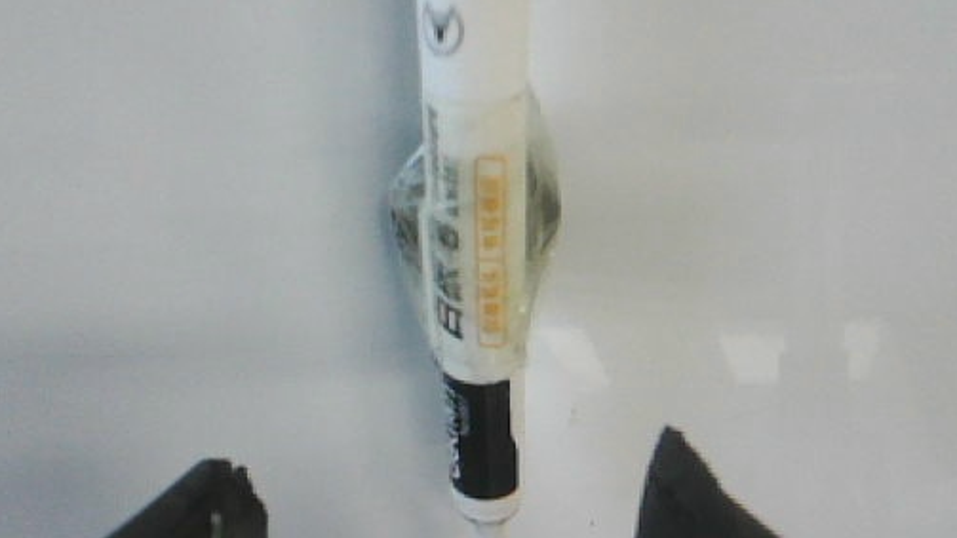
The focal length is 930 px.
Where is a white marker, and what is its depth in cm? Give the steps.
Pixel: (468, 189)
Edges: (421, 239), (526, 239)
Apparent size = 526 - 421 = 105 px
Real size ≈ 1.8 cm
Depth = focal length × real size / apparent size = 930 × 1.8 / 105 = 15.9 cm
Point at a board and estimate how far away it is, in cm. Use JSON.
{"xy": [69, 189], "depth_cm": 16.9}
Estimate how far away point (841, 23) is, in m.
0.152
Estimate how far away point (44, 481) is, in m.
0.212
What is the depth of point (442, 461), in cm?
21.0
